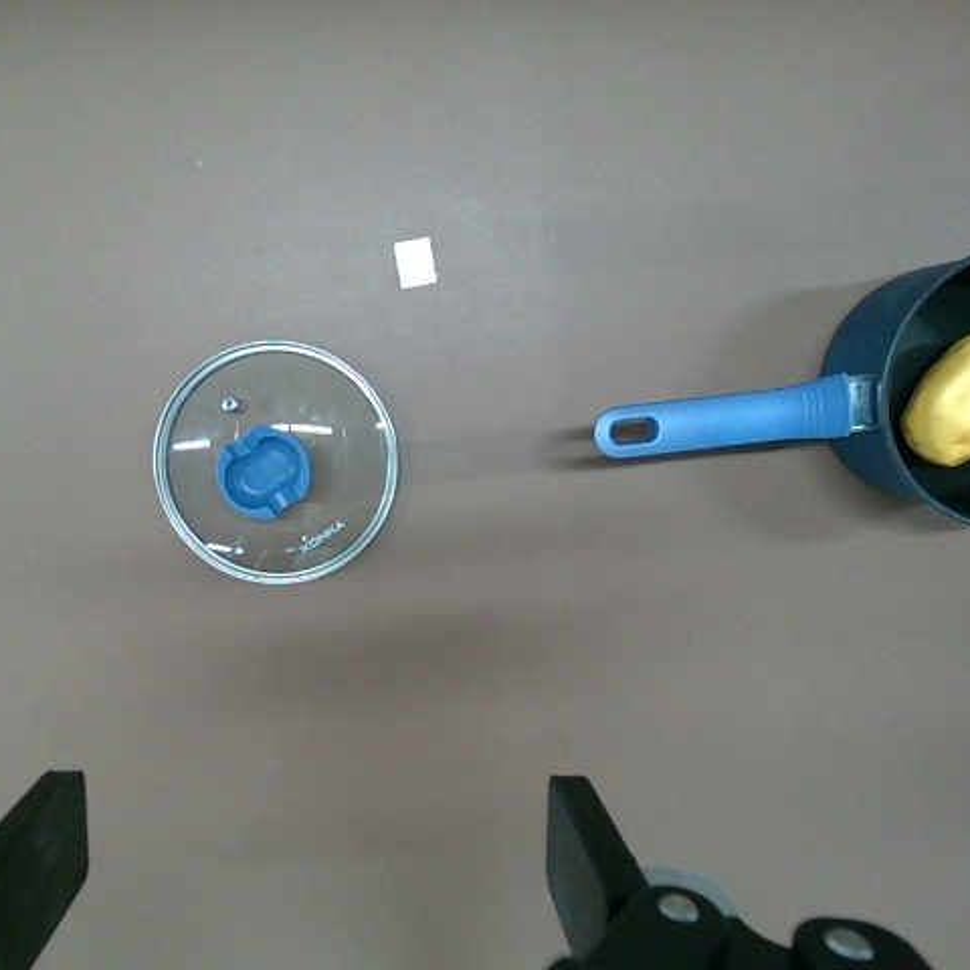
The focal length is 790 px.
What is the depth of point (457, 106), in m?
0.516
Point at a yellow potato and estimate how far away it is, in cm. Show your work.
Location: (958, 409)
Opposite edges: (955, 344), (955, 465)
Apparent size = 465 - 344 = 121 px
Real size: about 7.2 cm
Depth = focal length * real size / apparent size = 790 * 7.2 / 121 = 47.0 cm
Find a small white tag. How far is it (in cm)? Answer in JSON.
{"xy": [415, 261], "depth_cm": 53.1}
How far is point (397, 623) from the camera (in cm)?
56.6
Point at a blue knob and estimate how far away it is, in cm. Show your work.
Location: (263, 469)
Opposite edges: (225, 500), (301, 447)
Apparent size = sqrt((301 - 225)^2 + (500 - 447)^2) = 93 px
Real size: about 6.1 cm
Depth = focal length * real size / apparent size = 790 * 6.1 / 93 = 51.8 cm
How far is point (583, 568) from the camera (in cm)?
55.6
